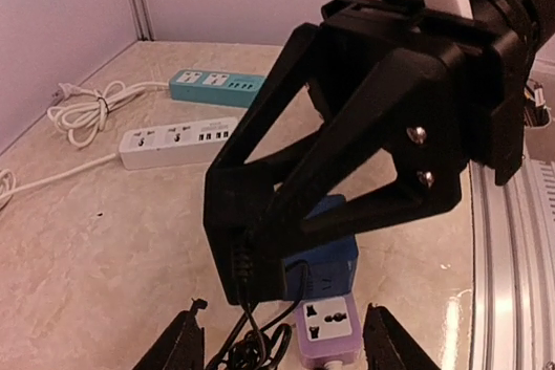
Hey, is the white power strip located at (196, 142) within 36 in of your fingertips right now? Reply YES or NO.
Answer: YES
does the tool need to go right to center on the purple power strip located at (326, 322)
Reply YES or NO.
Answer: YES
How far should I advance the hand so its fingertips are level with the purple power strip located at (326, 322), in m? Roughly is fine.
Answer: 0.11 m
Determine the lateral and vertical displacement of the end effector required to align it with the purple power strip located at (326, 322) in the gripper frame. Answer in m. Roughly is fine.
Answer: right by 0.04 m, down by 0.15 m
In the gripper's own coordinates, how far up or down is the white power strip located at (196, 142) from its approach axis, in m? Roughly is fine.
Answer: down by 0.11 m
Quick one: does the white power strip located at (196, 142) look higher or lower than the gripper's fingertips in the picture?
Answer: higher
